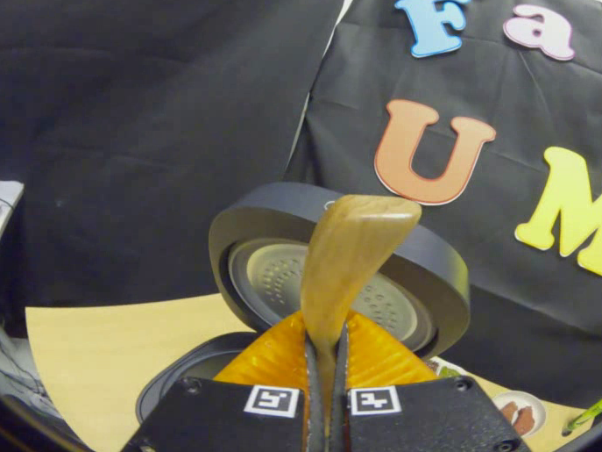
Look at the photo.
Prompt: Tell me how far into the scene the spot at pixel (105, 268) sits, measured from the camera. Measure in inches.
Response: The depth is 35 inches.

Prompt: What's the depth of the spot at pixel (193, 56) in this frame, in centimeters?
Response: Roughly 73 centimeters.

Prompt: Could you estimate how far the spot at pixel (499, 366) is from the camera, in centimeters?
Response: I'd estimate 55 centimeters.

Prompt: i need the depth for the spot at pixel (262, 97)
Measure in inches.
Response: Its depth is about 31 inches.

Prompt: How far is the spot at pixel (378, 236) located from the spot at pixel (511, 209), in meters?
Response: Approximately 0.69 meters.

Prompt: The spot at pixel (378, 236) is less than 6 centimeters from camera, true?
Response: No.

